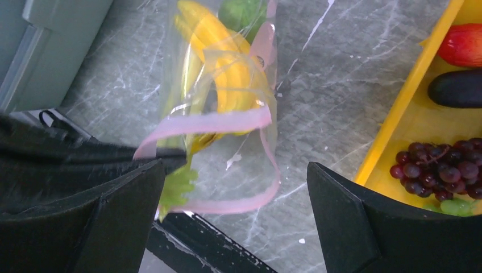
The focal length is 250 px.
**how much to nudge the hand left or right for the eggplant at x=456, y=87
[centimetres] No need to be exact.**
Right: 28 cm

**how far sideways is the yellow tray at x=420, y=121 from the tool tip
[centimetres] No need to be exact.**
Right: 26 cm

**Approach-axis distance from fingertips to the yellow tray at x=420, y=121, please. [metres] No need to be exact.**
0.16 m

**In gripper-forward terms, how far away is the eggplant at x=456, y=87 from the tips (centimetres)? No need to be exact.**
17 cm

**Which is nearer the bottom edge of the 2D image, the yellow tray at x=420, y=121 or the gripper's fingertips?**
The gripper's fingertips

